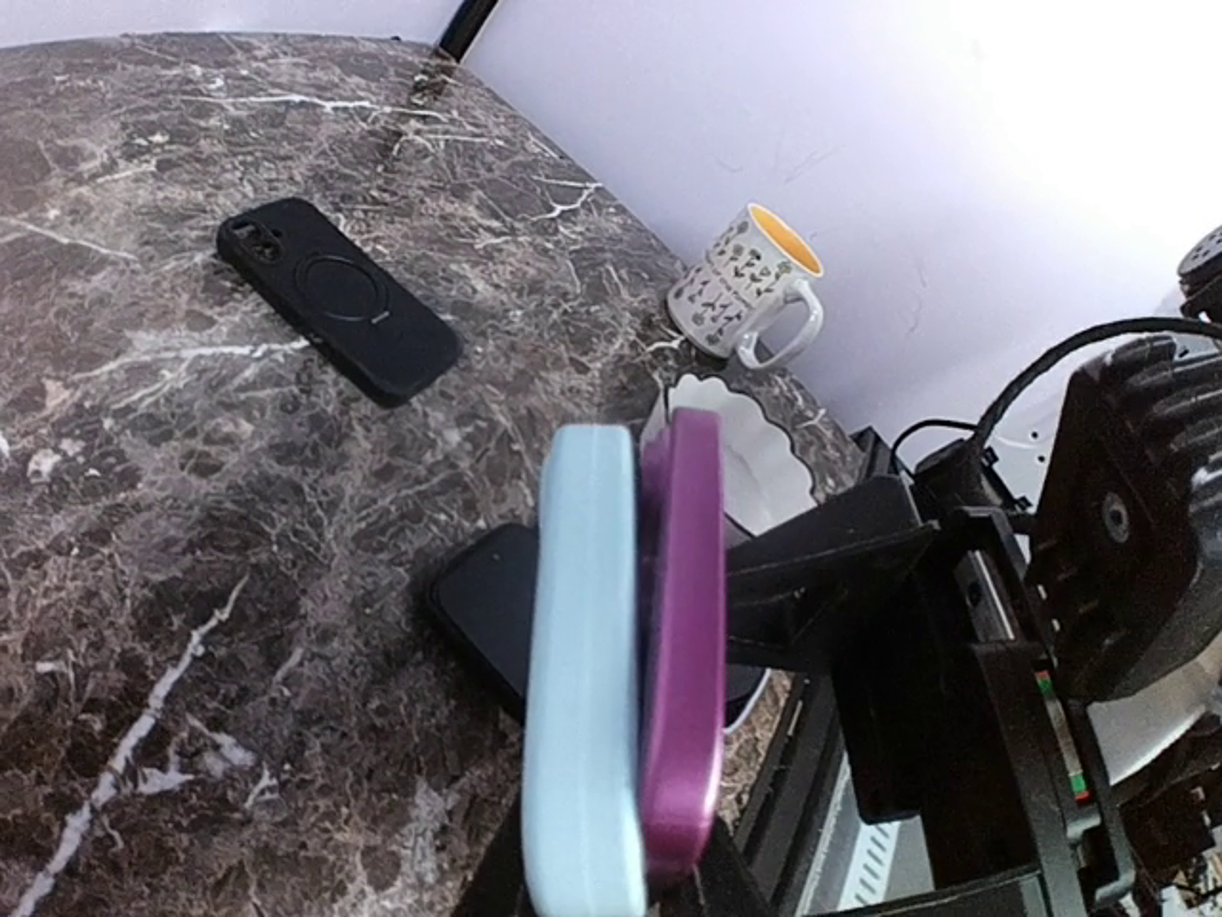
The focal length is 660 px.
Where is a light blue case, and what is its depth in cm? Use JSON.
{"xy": [583, 851], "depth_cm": 5.4}
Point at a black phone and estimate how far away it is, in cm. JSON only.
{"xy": [384, 339], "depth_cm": 33.2}
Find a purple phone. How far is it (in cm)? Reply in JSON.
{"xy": [680, 463], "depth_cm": 8.8}
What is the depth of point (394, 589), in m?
0.27
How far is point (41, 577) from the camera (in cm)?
17.4
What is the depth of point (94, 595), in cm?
18.5
